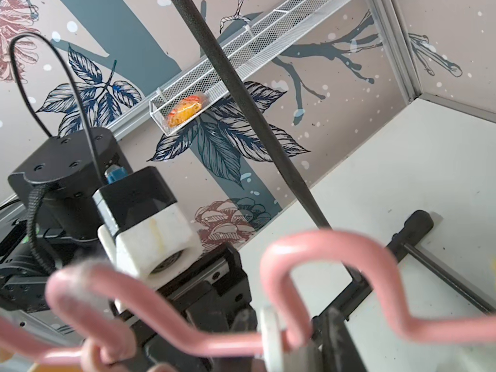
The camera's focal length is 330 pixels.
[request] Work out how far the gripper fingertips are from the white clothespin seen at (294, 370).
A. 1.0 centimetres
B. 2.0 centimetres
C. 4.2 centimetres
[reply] B.
